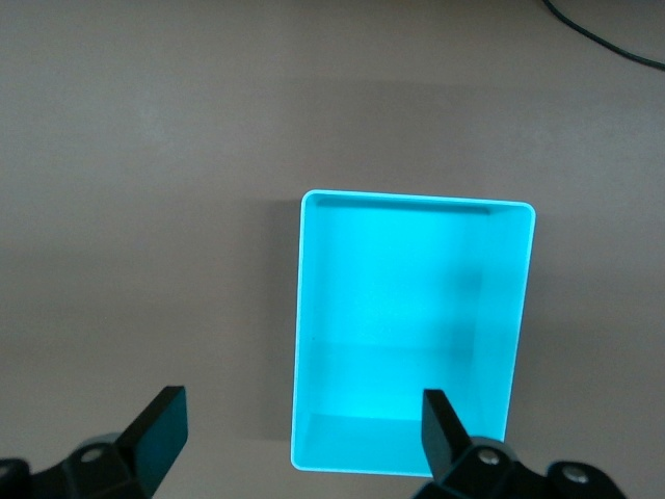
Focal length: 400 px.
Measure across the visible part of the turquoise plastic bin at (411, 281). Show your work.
Actual size ≈ 32.4 cm
Edges: (405, 474), (419, 196)
Size in the image = sqrt((419 - 405)^2 + (474 - 196)^2) = 278 px
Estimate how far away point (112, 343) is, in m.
0.541
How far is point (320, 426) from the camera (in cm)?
53.1
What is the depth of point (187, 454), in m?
0.567
